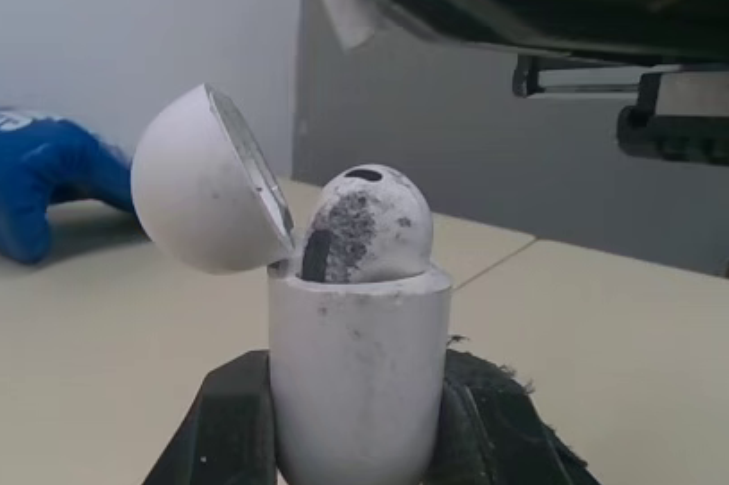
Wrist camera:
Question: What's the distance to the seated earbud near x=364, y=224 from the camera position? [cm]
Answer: About 7.3 centimetres

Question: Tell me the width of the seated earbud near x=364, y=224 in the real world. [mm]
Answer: About 13 millimetres

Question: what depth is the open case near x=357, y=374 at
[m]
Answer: About 0.074 metres

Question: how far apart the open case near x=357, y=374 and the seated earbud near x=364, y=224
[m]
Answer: About 0.016 metres

